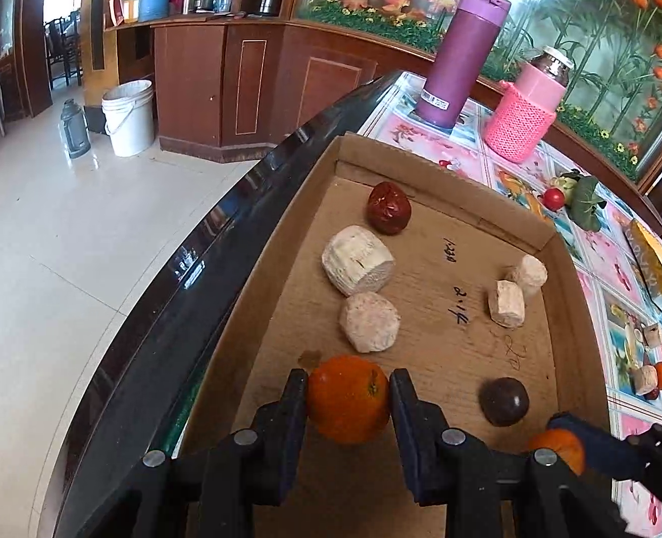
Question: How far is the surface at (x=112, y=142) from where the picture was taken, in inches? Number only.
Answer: 51.9

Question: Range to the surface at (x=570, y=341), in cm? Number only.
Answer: 16.7

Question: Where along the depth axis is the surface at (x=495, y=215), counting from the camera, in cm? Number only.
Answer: 22.8

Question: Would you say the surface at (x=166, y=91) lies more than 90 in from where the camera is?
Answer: No

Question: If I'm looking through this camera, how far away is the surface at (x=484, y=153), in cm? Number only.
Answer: 36.4

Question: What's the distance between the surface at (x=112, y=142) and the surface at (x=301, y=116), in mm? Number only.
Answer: 1081

